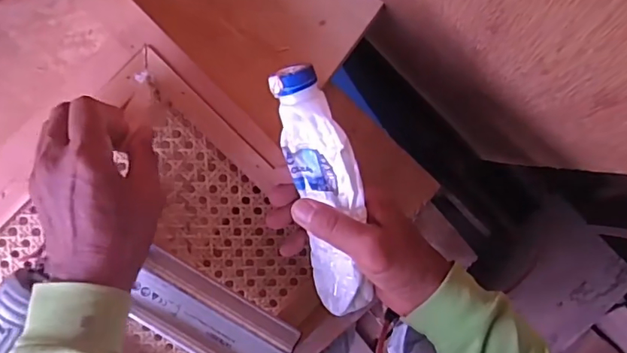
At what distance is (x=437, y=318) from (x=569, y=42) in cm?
20.8

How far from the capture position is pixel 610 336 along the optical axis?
1361 millimetres

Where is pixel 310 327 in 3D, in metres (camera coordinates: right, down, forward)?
(-0.003, 0.134, 0.447)

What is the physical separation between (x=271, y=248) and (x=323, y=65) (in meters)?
0.198

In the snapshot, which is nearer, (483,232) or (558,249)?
(483,232)

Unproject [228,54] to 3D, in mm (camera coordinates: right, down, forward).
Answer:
(-87, -126, 537)

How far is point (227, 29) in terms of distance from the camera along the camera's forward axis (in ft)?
1.779

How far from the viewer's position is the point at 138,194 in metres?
0.385

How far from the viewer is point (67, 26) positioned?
1.812 feet

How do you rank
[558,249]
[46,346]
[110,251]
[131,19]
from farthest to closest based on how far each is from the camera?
[558,249]
[131,19]
[110,251]
[46,346]

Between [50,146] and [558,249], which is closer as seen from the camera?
[50,146]

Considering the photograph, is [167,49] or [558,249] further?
[558,249]

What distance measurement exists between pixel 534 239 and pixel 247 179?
3.906 ft

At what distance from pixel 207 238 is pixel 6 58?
304mm

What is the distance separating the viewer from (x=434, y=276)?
354 millimetres

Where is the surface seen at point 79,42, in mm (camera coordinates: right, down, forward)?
(-247, -141, 552)

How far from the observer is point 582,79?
27.6cm

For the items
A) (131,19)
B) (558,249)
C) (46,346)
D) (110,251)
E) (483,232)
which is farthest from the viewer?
(558,249)

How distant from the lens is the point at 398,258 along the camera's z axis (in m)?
0.347

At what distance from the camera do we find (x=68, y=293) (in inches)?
13.42

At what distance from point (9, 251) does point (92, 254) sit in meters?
0.155

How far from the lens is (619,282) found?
1329mm

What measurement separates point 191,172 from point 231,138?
0.155ft
